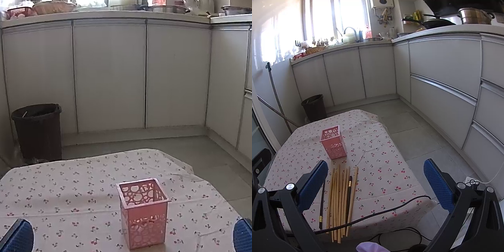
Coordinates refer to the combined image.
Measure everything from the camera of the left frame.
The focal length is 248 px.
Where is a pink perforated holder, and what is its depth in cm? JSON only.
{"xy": [143, 213], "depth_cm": 39.4}
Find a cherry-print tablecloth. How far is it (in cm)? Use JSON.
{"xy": [63, 212], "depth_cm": 51.7}
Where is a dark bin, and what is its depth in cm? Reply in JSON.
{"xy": [37, 132], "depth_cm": 109.5}
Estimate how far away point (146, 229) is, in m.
0.413
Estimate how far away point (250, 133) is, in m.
1.103
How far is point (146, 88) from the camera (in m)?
1.403
